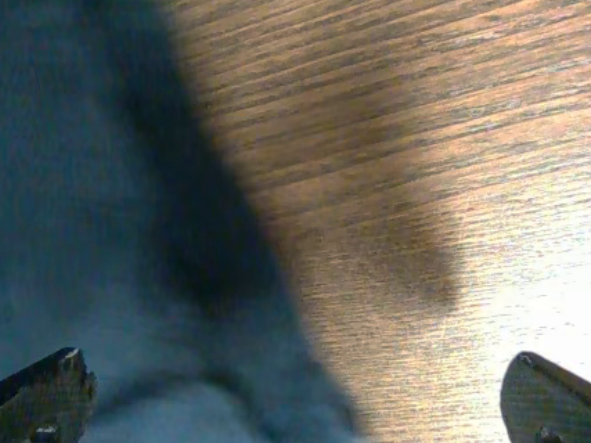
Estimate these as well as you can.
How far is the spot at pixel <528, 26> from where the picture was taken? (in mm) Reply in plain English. 97 mm from the camera.
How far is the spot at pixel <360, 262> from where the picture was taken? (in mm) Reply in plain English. 118 mm from the camera.
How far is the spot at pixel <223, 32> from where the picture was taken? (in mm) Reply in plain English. 111 mm from the camera.
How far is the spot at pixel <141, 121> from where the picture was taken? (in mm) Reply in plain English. 121 mm from the camera.
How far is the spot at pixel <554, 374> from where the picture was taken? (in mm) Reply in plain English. 81 mm from the camera.
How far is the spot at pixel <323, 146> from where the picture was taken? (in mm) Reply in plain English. 113 mm from the camera.
